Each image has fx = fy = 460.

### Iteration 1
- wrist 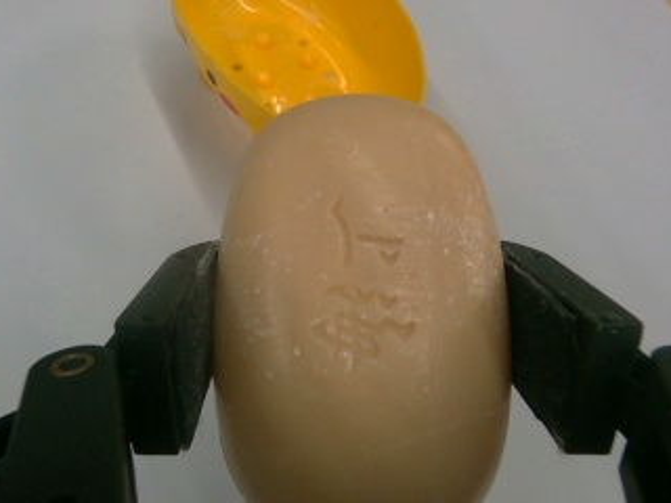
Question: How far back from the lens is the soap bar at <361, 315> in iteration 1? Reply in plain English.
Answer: 2.9 inches, roughly.


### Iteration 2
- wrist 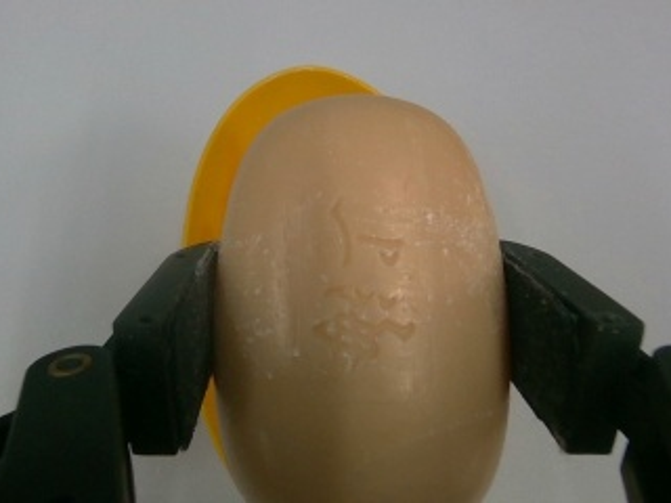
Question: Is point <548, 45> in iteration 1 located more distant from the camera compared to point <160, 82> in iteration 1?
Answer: Yes.

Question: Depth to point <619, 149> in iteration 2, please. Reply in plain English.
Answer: The camera is 7.9 inches from point <619, 149> in iteration 2.

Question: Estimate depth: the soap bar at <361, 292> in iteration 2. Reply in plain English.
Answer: The camera is 2.9 inches from the soap bar at <361, 292> in iteration 2.

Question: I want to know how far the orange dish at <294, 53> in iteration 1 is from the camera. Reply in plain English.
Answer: Around 7.2 inches.

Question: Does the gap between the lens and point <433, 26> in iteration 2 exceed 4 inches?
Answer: Yes.

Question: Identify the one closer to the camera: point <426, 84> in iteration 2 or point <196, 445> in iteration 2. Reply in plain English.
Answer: Point <196, 445> in iteration 2 is nearer the lens.

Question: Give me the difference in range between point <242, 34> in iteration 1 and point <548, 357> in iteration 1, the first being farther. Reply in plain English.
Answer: Depth difference is 4.1 inches.

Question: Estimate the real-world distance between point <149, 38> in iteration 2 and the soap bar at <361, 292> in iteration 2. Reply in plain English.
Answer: That's roughly 7.1 inches.

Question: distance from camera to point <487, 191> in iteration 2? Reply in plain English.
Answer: Somewhere near 7.4 inches.

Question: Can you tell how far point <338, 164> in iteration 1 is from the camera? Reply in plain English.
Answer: The camera is 3.3 inches from point <338, 164> in iteration 1.

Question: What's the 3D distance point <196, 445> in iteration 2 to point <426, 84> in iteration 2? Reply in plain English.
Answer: About 6.7 inches.

